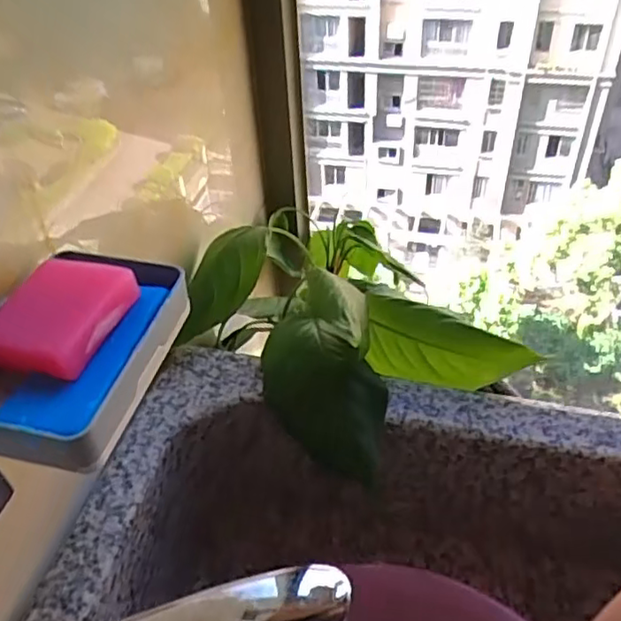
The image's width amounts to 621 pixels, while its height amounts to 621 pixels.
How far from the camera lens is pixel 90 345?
1.046 ft

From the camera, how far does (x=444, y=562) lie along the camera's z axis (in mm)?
596

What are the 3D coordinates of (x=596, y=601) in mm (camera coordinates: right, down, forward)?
(258, 262, 567)

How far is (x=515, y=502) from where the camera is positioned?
1.746 ft

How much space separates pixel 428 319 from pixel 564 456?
14.9cm

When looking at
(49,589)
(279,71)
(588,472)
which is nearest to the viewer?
(49,589)

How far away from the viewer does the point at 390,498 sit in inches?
23.01

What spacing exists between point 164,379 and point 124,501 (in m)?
0.114

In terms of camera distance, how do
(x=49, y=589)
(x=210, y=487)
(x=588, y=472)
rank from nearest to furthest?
(x=49, y=589)
(x=588, y=472)
(x=210, y=487)

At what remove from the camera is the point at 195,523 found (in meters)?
0.576

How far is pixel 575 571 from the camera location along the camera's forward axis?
0.572 meters

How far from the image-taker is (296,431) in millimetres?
513

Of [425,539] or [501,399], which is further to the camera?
[425,539]

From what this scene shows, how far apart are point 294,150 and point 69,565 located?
1.670 feet

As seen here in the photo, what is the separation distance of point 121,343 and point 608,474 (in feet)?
1.238

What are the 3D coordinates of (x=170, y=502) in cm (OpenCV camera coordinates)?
(-11.1, 15.2, 49.5)

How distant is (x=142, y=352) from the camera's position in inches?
12.96

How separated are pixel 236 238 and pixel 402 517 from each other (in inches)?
11.96

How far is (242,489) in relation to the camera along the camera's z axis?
0.574 metres

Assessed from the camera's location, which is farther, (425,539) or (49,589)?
(425,539)

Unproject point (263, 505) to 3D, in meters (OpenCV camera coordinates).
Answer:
(-0.044, 0.182, 0.585)

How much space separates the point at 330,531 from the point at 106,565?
0.243 metres
